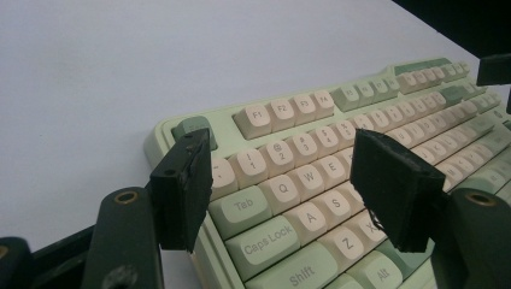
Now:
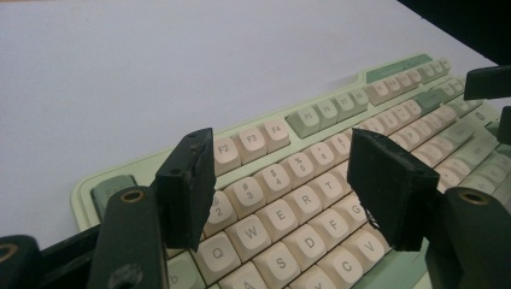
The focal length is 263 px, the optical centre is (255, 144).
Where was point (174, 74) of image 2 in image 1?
[220, 55]
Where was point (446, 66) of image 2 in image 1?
[466, 69]
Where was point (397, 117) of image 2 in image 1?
[425, 104]
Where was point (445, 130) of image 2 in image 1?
[467, 121]
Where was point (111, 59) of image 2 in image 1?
[165, 37]
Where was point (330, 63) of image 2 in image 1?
[357, 61]
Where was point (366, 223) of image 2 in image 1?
hidden
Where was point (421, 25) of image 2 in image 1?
[436, 38]
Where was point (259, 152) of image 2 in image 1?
[310, 116]
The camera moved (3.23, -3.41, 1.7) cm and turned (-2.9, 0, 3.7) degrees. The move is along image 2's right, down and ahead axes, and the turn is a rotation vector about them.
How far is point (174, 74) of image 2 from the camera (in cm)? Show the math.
In image 1: (220, 55)
Lens distortion: small
Corrected for the turn = (220, 55) rotated by (2.9, 0, -3.7) degrees = (213, 42)
Disparity in x = 213 - 174 = 39 px
Pixels from centre = 213 - 255 = -42 px
Depth = (focal length * move right - pixels from centre * move ahead) / disparity = (263 * 3.23 - (-42) * 1.7) / 39 = (849.49 - (-71.4)) / 39 = 920.89 / 39 = 23.6 cm
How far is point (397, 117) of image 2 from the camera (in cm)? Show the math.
In image 1: (425, 104)
Lens distortion: small
Corrected for the turn = (425, 104) rotated by (2.9, 0, -3.7) degrees = (423, 79)
Disparity in y = 79 - 117 = -38 px
Pixels from centre = 79 - 144 = -65 px
Depth = (focal length * move down - pixels from centre * move ahead) / disparity = (263 * (-3.41) - (-65) * 1.7) / (-38) = (-896.83 - (-110.5)) / (-38) = -786.33 / (-38) = 20.7 cm
